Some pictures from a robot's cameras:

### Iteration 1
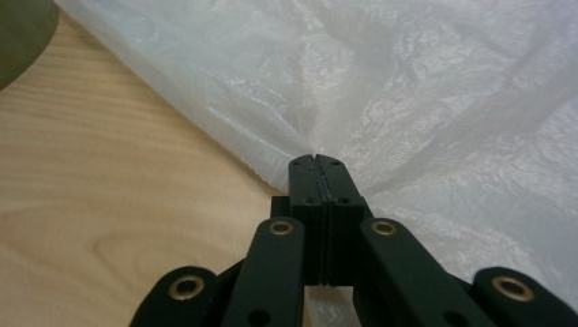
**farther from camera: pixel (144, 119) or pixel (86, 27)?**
Pixel (86, 27)

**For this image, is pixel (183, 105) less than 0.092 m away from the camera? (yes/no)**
No


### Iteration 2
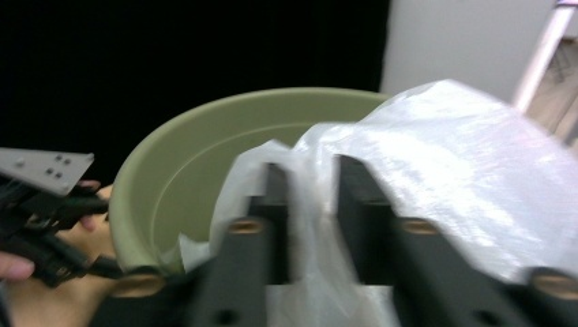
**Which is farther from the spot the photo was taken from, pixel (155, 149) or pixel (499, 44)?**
Pixel (499, 44)

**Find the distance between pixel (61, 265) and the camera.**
0.291 m

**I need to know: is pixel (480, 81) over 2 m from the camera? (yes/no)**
No

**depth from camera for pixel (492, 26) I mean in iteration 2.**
1.404 m

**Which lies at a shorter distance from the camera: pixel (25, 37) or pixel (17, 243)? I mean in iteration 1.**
Pixel (17, 243)


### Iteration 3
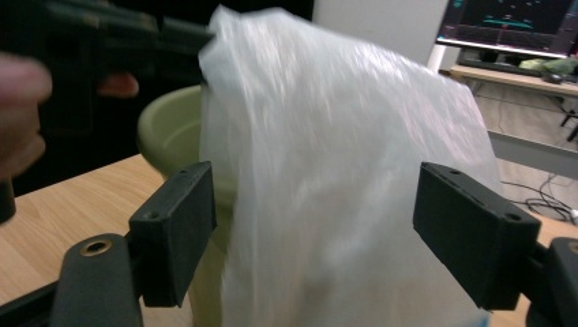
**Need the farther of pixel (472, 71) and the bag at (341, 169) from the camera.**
Pixel (472, 71)

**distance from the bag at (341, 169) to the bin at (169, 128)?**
0.148 m


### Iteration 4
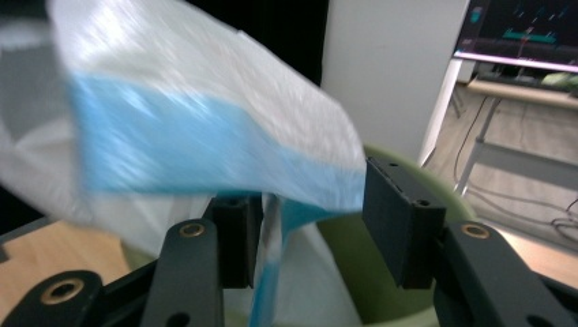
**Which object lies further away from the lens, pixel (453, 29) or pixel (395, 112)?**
Pixel (395, 112)


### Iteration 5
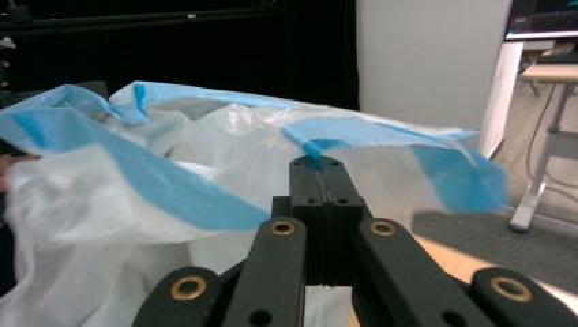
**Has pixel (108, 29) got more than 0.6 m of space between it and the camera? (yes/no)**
Yes

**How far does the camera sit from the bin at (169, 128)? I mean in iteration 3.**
0.236 m

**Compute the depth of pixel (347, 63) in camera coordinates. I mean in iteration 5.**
1.755 m

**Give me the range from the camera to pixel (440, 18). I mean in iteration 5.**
1.444 m

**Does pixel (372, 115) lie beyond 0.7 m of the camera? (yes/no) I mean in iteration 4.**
Yes

